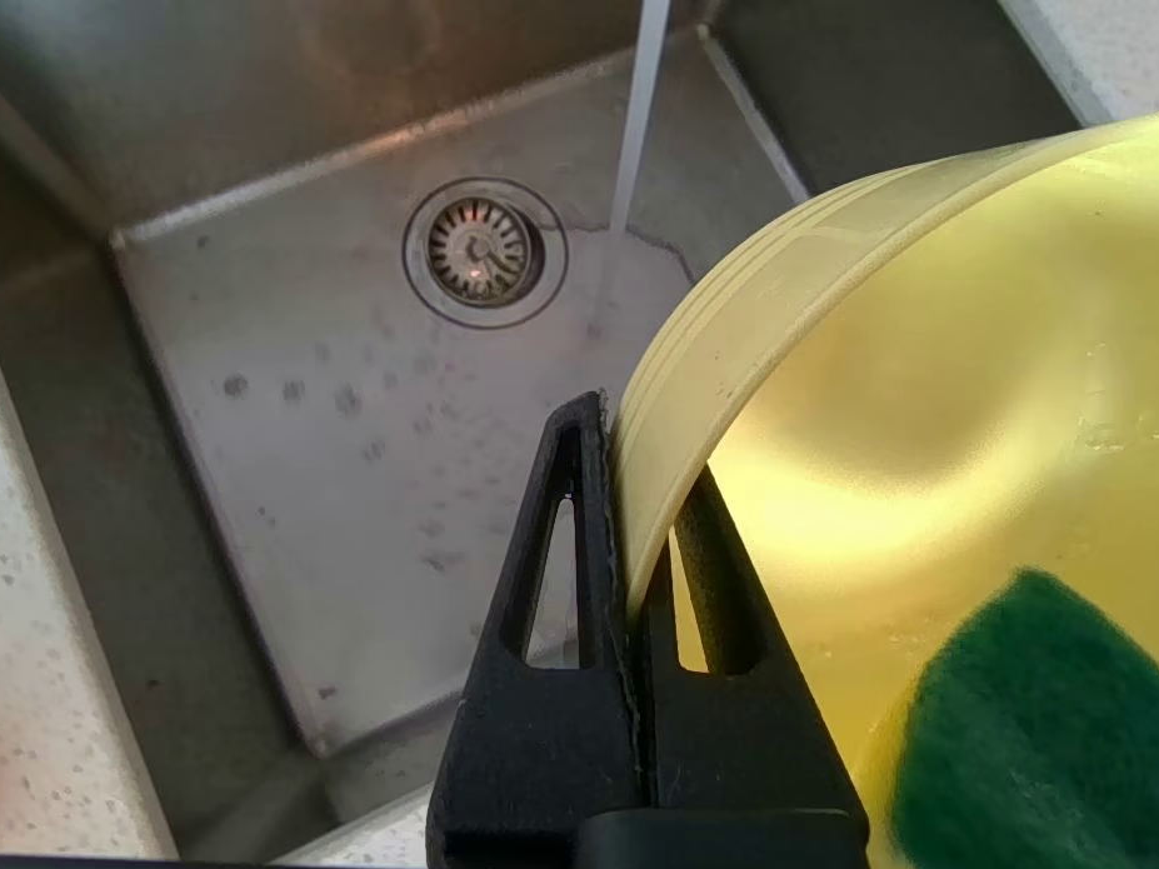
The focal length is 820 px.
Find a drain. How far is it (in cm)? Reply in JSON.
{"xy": [483, 239], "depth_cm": 58.0}
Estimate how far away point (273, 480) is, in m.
0.529
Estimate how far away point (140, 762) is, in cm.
29.4
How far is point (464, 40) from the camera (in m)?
0.536
